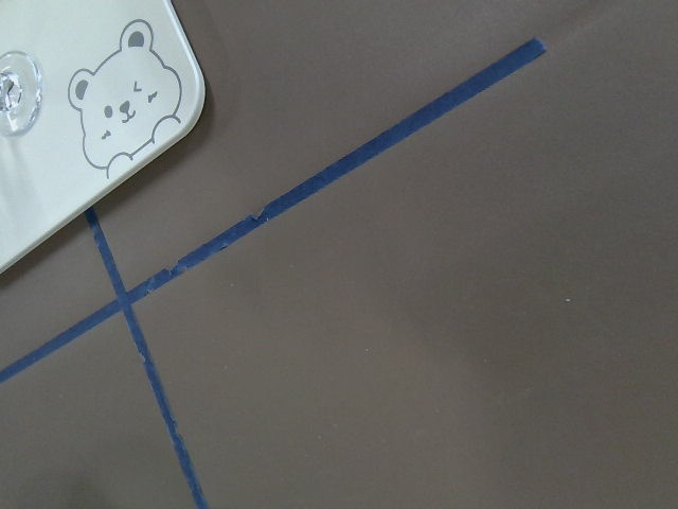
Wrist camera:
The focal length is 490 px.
Query: Work out how far the spot at pixel column 185, row 365 is from the camera's viewpoint.
Result: 34.8 centimeters
Query: So is the spot at pixel column 414, row 62 further from the camera than 20 centimeters, would you say?
Result: yep
Query: Let me know the depth of the spot at pixel column 262, row 230.
Result: 32.2 centimeters
